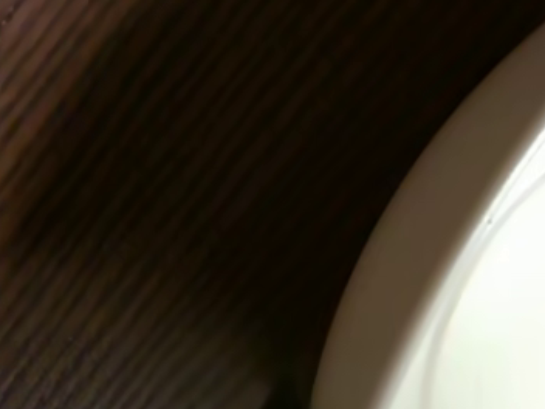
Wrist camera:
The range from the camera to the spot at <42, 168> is 3.1 inches.
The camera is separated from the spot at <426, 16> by 3.5 inches.
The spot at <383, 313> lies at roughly 2.7 inches from the camera.
